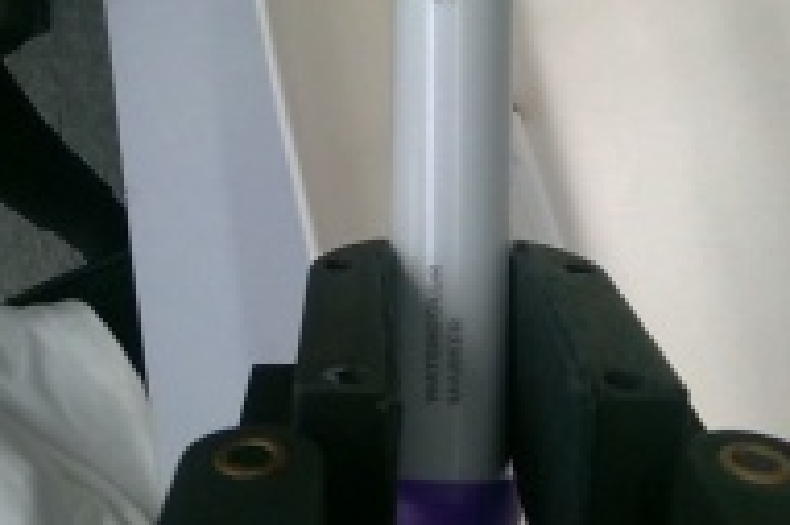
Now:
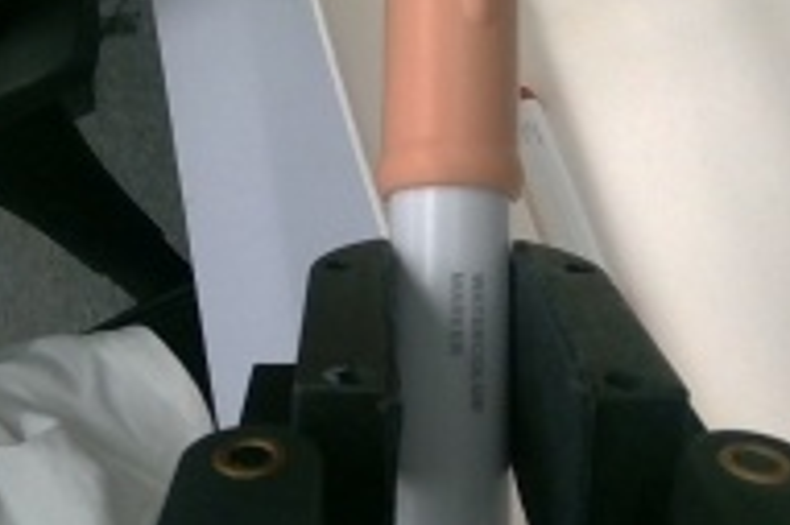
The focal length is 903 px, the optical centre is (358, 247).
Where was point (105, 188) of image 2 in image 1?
[47, 144]
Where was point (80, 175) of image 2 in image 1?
[19, 132]
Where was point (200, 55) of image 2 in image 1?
[148, 24]
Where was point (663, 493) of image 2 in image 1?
on the gripper
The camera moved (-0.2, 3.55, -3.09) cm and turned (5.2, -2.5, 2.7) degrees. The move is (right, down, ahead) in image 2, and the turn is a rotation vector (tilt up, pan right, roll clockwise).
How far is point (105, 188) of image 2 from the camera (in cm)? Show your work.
In image 1: (47, 144)
Lens distortion: small
Without the rotation = (47, 144) rotated by (-5.2, 2.5, -2.7) degrees = (90, 241)
Shift in y = 241 − 188 = 53 px
Pixels from centre = 241 − 247 = -6 px
Depth = (focal length × move down − pixels from centre × move ahead) / shift = (903 × 3.55 − (-6) × (-3.09)) / 53 = (3205.65 − 18.54) / 53 = 3187.11 / 53 = 60.1 cm
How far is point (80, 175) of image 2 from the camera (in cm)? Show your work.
In image 1: (19, 132)
Lens distortion: small
Without the rotation = (19, 132) rotated by (-5.2, 2.5, -2.7) degrees = (62, 230)
Shift in y = 230 − 175 = 55 px
Pixels from centre = 230 − 247 = -17 px
Depth = (focal length × move down − pixels from centre × move ahead) / shift = (903 × 3.55 − (-17) × (-3.09)) / 55 = (3205.65 − 52.53) / 55 = 3153.12 / 55 = 57.3 cm
